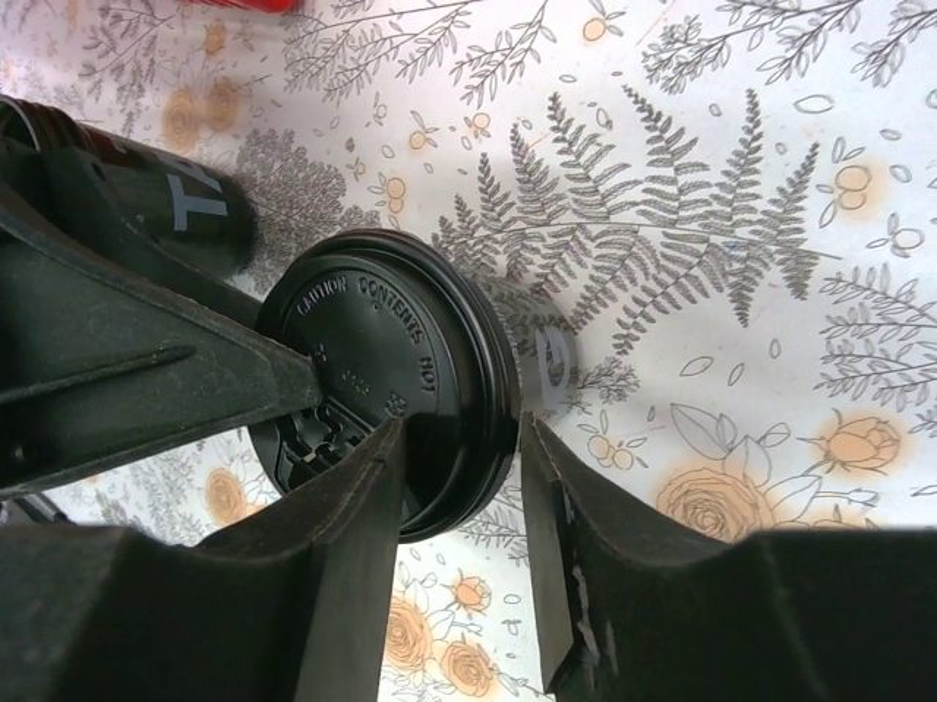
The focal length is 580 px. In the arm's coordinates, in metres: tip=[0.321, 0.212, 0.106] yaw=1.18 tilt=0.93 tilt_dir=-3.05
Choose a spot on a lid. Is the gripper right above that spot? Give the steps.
Lid: pixel (379, 364)
Going straight down, the gripper lands at: (463, 431)
Offset right in the picture ~ -0.023 m
Offset up in the picture ~ 0.016 m
Picture right, in the arm's axes = (cos(yaw), sin(yaw)) = (cos(1.18), sin(1.18)) = (0.381, 0.925)
Picture up, in the arm's axes = (-sin(yaw), cos(yaw)) = (-0.925, 0.381)
Move = offset right * picture right + offset up * picture up = -0.023 * (0.381, 0.925) + 0.016 * (-0.925, 0.381) = (-0.024, -0.015) m
Goal = tip + move = (0.321, 0.212) + (-0.024, -0.015) = (0.297, 0.197) m
Length of the move = sqrt((-0.024)**2 + (-0.015)**2) = 0.028 m
Lined up (within 0.02 m)? 0.028 >= 0.02, so no
